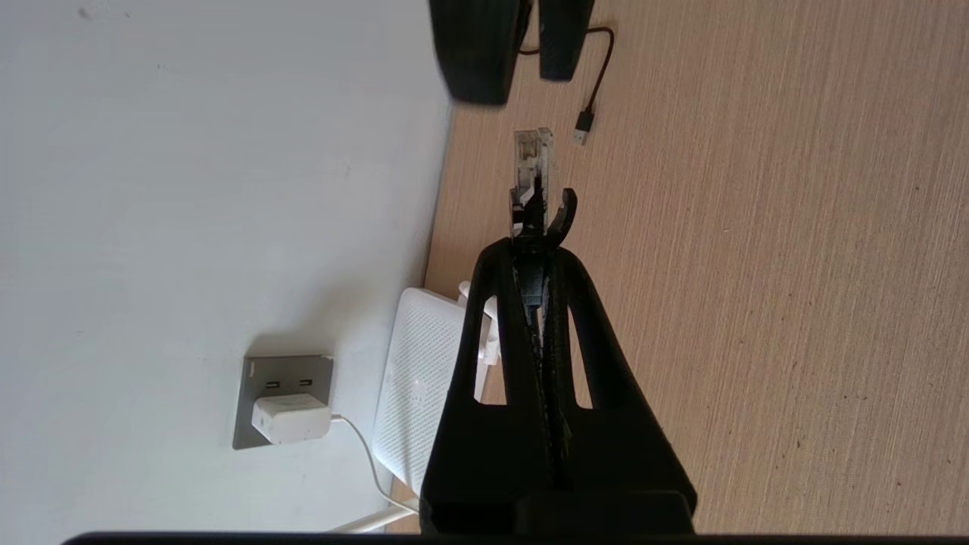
[request] In a Ken Burns effect going from the white router to the grey wall socket, does the view drift left or right?
[reply] Left
[request] Suppose the image is cut down the middle and the two halves trade places. Would the white adapter then sit in the right-hand half?
[reply] Yes
[request] If the grey wall socket were turned to face away from the white router, which way would it face in the image, left or right?
[reply] Left
[request] Splitting the image down the middle, would the left piece hold less or more of the white adapter than the right piece?
[reply] More
